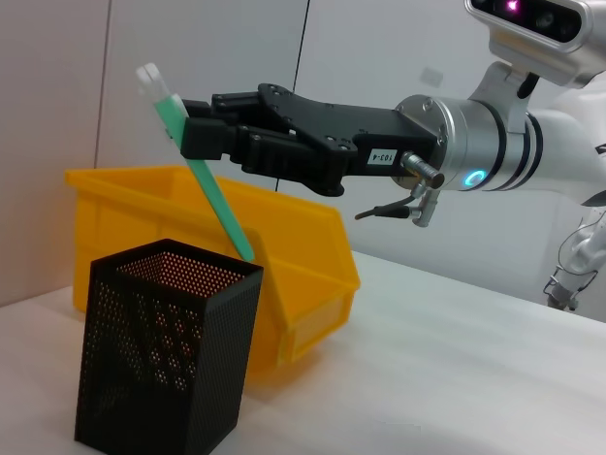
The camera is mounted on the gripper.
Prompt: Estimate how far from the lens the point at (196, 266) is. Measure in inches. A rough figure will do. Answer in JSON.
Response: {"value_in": 14}

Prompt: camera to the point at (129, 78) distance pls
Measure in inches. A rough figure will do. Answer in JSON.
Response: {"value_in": 22}

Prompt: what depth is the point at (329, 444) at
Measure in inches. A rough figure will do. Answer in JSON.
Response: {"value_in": 15}

